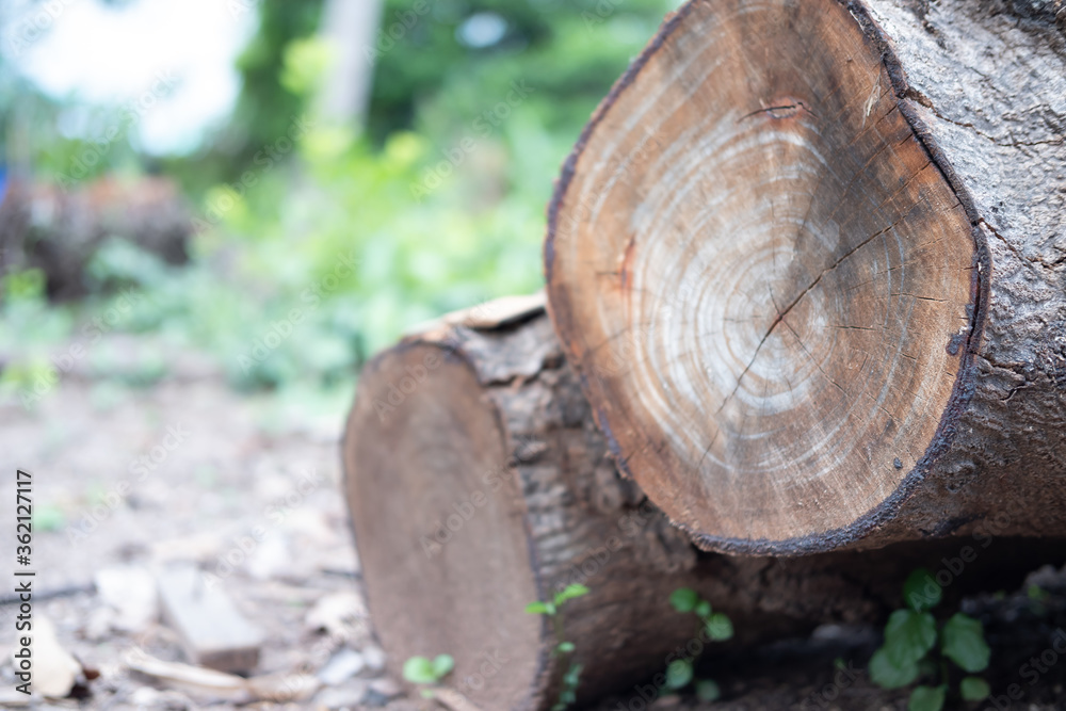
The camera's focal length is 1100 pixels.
- Tell me how far into the scene the small rock @ (51, 661) sits, measured from the camera.
- roughly 62.1 centimeters
- So how far away from us is the wood chip @ (227, 682) in this picture?
- roughly 63.8 centimeters
- Based on this photo, what's the distance between the wood chip @ (227, 682) and the small green plant @ (706, 627)?
- roughly 27.7 centimeters
